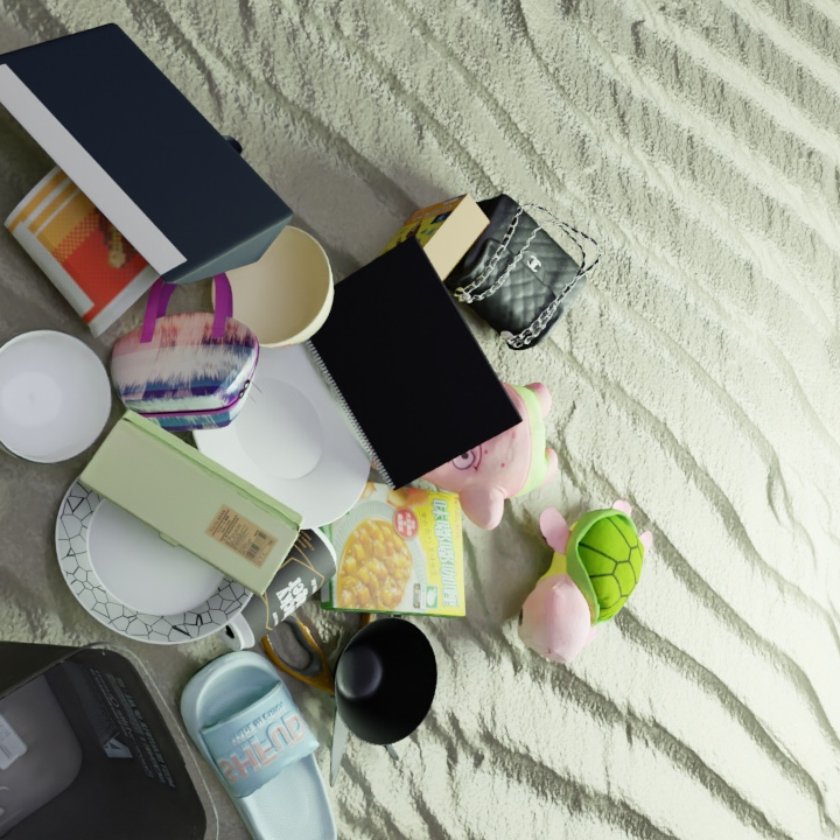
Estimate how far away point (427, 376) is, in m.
1.042
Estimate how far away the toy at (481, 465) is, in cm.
113.5
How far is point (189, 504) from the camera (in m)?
0.905
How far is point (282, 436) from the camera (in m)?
1.032
